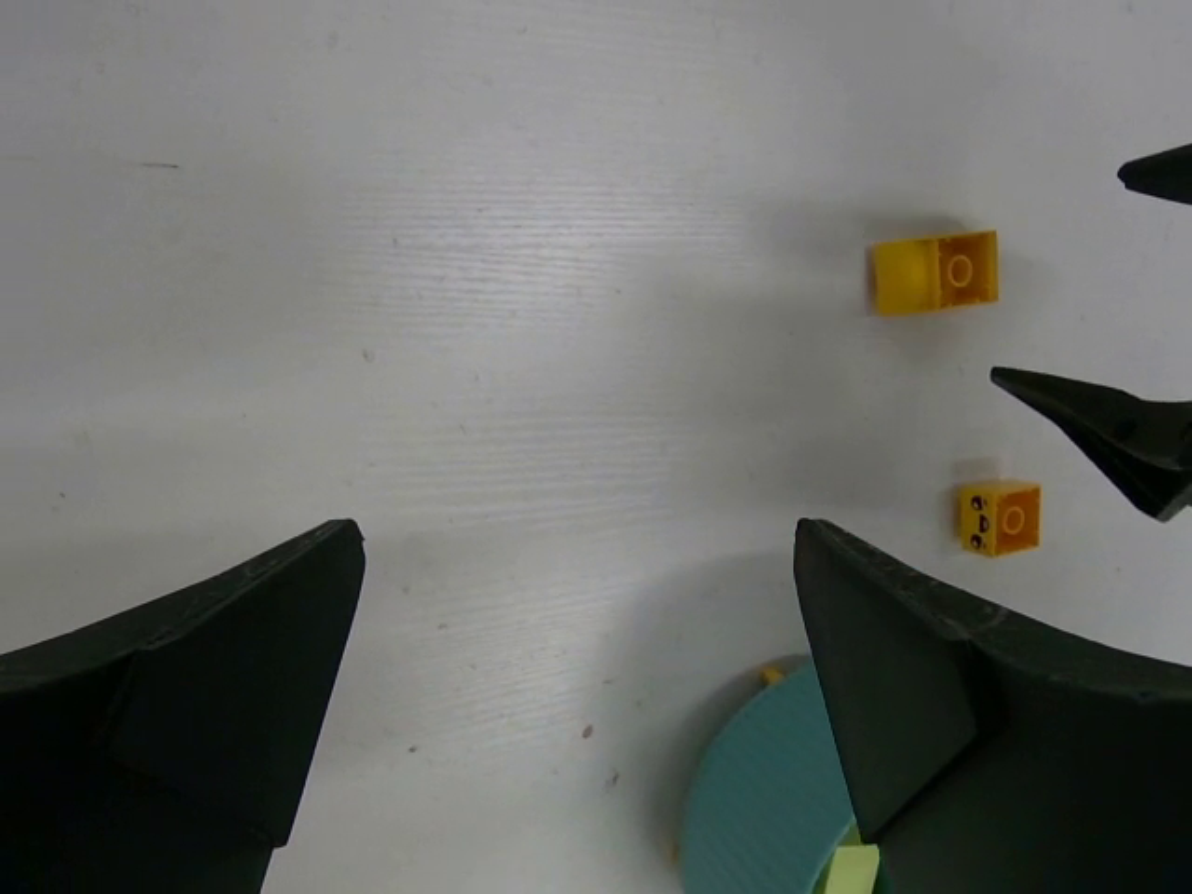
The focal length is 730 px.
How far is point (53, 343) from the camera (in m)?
0.217
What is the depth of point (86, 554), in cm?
22.7
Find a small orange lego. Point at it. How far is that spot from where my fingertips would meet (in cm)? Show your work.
Where the fingertips would meet: pixel (572, 537), depth ≈ 14.9 cm
Small orange lego: pixel (941, 270), depth ≈ 31.5 cm
Forward = object depth − fingertip depth = 31.5 − 14.9 = 16.6 cm
Right of the fingertips ≈ 15.4 cm
Down from the fingertips ≈ -9.7 cm
Distance = √(forward² + right² + down²) = √(16.6² + 15.4² + (-9.7)²) = 24.6 cm
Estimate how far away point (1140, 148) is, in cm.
37.5
